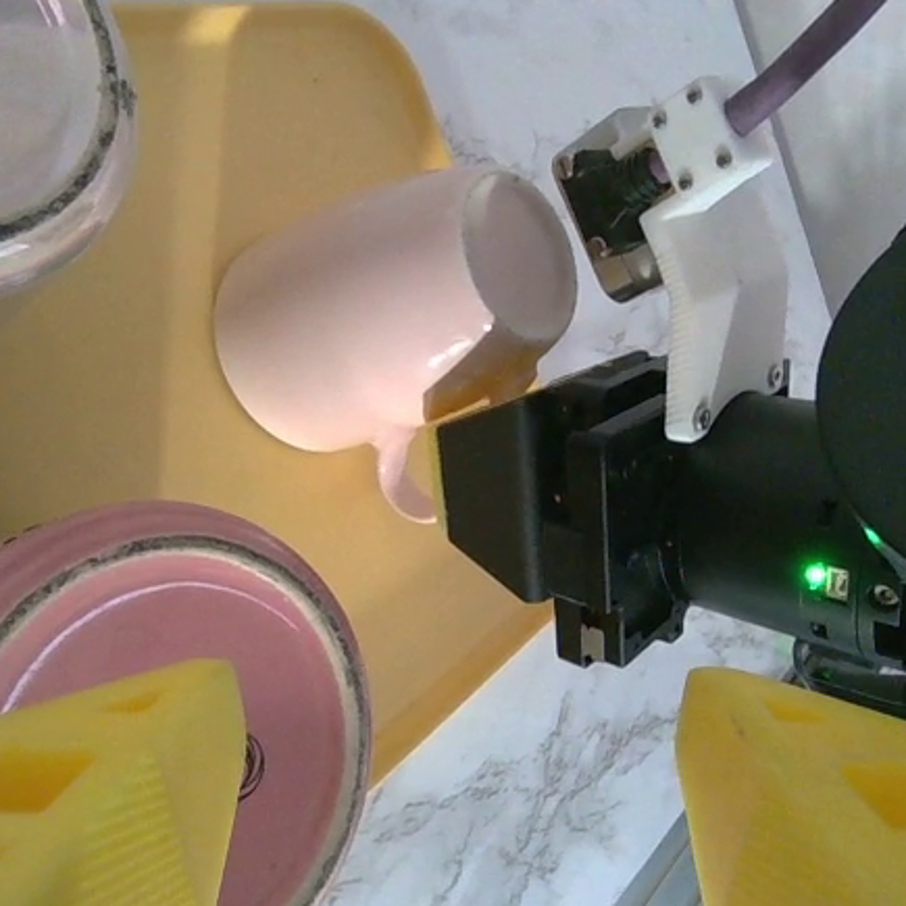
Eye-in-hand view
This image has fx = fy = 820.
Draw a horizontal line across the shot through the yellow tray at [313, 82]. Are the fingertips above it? No.
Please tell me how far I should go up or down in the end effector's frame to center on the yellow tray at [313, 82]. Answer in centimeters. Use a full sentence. In gripper coordinates, the vertical correction needed to align with the yellow tray at [313, 82] is 4.2 cm up.
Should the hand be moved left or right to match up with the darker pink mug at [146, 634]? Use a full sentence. Compared with the jaws, the darker pink mug at [146, 634] is off to the left.
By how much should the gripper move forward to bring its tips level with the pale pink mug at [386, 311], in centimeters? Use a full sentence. Along the tool axis, the pale pink mug at [386, 311] sits beyond the tool tip by 14.8 cm.
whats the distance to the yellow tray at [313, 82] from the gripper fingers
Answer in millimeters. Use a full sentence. The straight-line distance between the gripper tips and the yellow tray at [313, 82] is 294 mm.
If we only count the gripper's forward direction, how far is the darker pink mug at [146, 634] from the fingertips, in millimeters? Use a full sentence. Ignoring sideways offset, the darker pink mug at [146, 634] is ahead of the fingertips along the gripper's axis by 30 mm.
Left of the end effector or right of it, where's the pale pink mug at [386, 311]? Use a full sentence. Measured against the claw, the pale pink mug at [386, 311] lies left.
